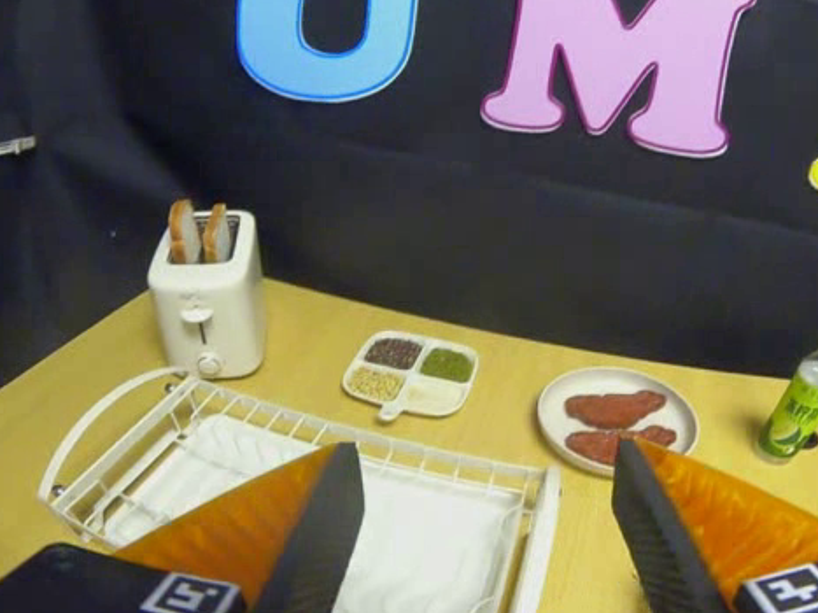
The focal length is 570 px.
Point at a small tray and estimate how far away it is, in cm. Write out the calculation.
Pixel: (405, 363)
Opposite edges: (344, 376), (475, 376)
Span in pixels = 475 - 344 = 131 px
Physical span ≈ 16.4 cm
Depth = focal length × physical span / span in pixels = 570 × 16.4 / 131 = 71.4 cm
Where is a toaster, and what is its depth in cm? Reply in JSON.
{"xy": [204, 293], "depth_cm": 55.8}
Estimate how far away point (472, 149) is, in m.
0.813
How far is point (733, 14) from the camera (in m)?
0.699
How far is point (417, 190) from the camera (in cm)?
84.3
